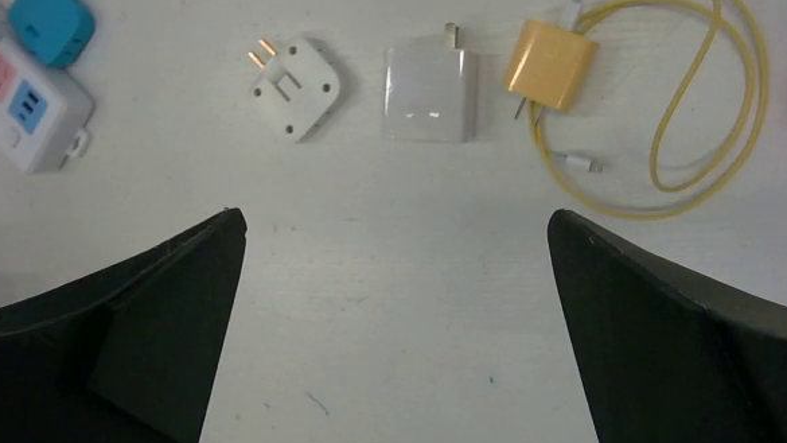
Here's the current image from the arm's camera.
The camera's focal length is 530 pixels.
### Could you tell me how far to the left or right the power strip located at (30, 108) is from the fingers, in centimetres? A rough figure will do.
30 left

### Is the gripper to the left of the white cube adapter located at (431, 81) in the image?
yes

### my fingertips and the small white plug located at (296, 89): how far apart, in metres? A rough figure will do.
0.23

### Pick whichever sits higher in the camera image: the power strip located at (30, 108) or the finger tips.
the power strip located at (30, 108)

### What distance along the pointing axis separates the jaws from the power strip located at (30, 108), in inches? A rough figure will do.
9

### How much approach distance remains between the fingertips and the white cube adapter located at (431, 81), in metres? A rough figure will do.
0.16

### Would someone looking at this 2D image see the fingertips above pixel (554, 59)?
no

